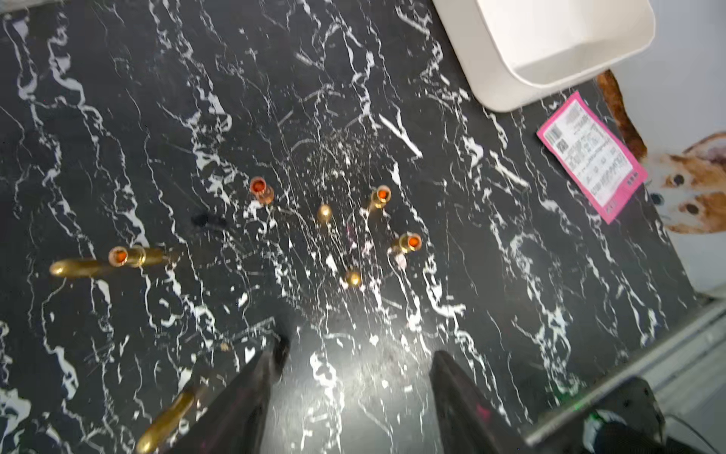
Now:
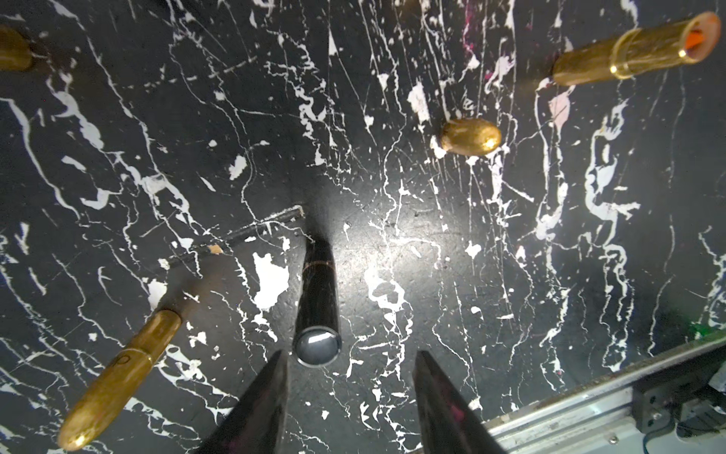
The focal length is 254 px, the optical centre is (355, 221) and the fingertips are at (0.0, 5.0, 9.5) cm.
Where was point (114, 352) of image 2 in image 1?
[145, 426]
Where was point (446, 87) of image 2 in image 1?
[343, 256]
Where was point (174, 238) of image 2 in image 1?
[203, 340]
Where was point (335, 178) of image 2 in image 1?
[292, 302]
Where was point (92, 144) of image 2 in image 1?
[175, 293]
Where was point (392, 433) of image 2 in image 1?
out of view
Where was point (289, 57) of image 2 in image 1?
[271, 249]
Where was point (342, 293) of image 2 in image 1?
[296, 374]
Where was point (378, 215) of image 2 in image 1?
[315, 322]
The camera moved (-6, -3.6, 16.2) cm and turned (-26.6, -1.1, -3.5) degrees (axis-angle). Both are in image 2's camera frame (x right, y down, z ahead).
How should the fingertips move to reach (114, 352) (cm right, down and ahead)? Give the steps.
In image 1: (145, 426)
Lens distortion: small, but non-square pixels can throw off triangulation
Depth by eye ~ 18.0 cm
Right of the camera ~ -17.1 cm
Down from the camera ~ 8.7 cm
Offset = (right, down, depth) - fingertips = (-17.1, 8.7, 18.0) - (0.0, 5.0, 9.5) = (-17.1, 3.7, 8.5) cm
If I closed now, would that point be between the fingertips? no
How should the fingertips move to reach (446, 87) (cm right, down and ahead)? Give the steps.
In image 1: (343, 256)
Lens distortion: small
Without the rotation = (343, 256) rotated by (26.6, 1.1, 3.5) degrees = (349, 134)
Parallax in x = 349 - 446 = -97 px
Pixels from centre = 349 - 355 = -6 px
Depth = (focal length * move right - pixels from centre * move ahead) / parallax = (254 * (-6) - (-6) * 16.2) / (-97) = (-1524 - (-97.2)) / (-97) = -1426.8 / (-97) = 14.7 cm
Right of the camera ~ 5.3 cm
Down from the camera ~ -7.2 cm
Offset = (right, down, depth) - fingertips = (5.3, -7.2, 14.7) - (0.0, 5.0, 9.5) = (5.3, -12.2, 5.2) cm
If I closed now, would that point be between the fingertips? no
